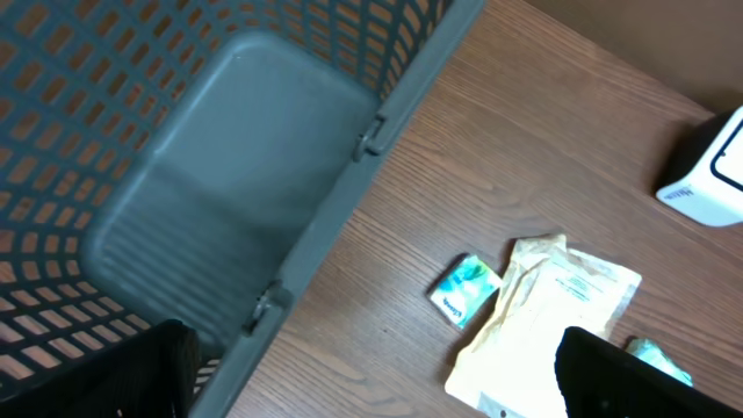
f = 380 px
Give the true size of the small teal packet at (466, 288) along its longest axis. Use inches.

About 3 inches.

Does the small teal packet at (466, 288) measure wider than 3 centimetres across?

Yep.

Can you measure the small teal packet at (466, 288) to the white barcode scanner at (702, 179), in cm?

I'd say 30 centimetres.

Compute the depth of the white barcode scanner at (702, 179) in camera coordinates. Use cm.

Close to 42 centimetres.

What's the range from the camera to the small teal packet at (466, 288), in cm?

Depth: 43 centimetres.

